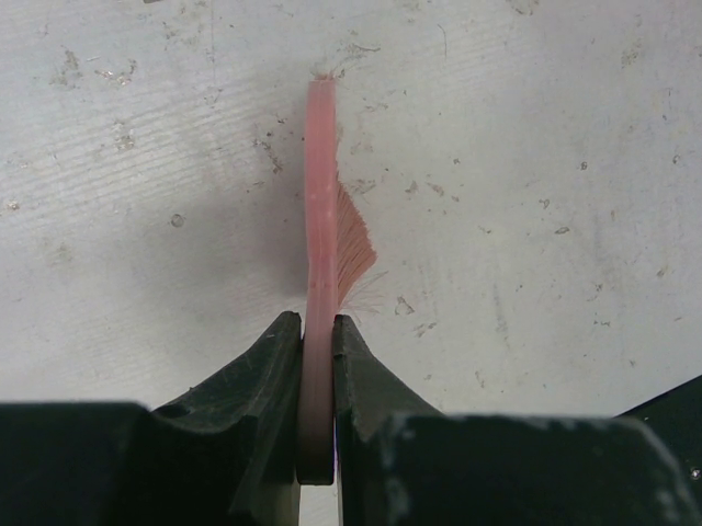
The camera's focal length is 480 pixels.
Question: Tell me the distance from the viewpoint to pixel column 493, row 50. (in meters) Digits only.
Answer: 0.287

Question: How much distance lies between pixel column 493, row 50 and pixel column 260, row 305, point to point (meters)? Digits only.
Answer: 0.204

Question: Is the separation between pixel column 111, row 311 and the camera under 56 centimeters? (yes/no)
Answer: yes

